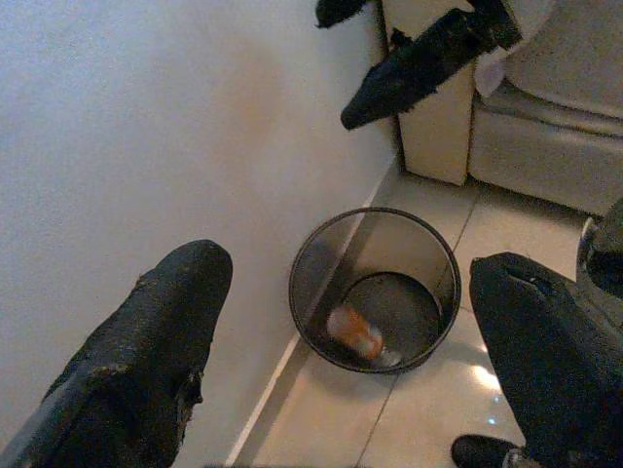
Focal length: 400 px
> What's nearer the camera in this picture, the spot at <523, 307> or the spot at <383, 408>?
Going with the spot at <523, 307>.
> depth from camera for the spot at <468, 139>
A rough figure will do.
About 77 cm from the camera.
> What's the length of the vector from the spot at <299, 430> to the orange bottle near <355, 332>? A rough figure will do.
I get 21 cm.
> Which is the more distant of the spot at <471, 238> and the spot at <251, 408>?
The spot at <471, 238>, it's more distant.
